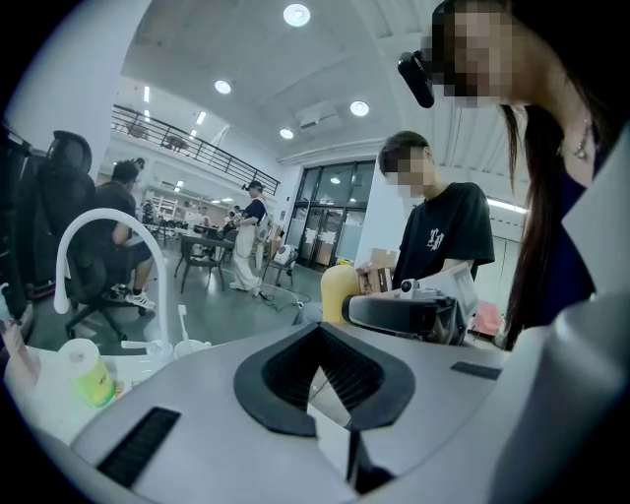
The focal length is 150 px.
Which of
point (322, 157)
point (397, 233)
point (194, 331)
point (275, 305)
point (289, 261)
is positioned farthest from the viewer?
point (322, 157)

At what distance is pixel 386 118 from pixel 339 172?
2536 millimetres

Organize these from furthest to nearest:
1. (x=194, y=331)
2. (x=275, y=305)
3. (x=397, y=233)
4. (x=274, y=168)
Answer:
(x=274, y=168) > (x=397, y=233) > (x=275, y=305) > (x=194, y=331)

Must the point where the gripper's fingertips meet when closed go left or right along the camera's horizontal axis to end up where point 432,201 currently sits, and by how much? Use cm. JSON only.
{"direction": "right", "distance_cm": 45.2}

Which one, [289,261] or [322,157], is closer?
[289,261]

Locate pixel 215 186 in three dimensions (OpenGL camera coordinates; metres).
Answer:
(-3.779, 2.386, -4.675)

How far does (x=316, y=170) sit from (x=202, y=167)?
173.13 inches

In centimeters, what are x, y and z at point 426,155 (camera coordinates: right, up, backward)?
(40.6, 35.2, -41.7)

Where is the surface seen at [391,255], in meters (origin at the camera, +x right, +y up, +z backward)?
(1.977, -0.136, -3.680)

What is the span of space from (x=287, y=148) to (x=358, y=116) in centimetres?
334.8

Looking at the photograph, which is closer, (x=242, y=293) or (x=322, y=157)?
(x=242, y=293)

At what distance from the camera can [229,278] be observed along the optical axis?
7.723 feet

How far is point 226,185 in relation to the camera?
194.19 inches

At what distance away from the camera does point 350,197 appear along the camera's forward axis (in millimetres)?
5025

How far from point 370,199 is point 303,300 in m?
3.581

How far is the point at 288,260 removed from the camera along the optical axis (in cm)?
276.0

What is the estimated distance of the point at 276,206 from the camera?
6.384m

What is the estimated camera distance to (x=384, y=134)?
13.018 feet

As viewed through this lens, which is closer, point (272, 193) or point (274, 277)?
point (274, 277)

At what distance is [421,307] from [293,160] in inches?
283.54

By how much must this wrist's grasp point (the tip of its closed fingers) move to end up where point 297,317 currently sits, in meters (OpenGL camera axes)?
(-0.103, -0.290, -0.606)

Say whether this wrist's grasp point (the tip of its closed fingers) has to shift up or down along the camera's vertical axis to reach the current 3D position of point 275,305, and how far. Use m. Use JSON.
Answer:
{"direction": "down", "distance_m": 0.683}

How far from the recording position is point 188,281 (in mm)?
1668

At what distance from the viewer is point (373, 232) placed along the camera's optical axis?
4107mm

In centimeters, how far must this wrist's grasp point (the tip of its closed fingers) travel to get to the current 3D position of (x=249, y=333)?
138.8

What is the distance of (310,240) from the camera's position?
18.157 feet

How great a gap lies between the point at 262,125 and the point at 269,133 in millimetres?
454
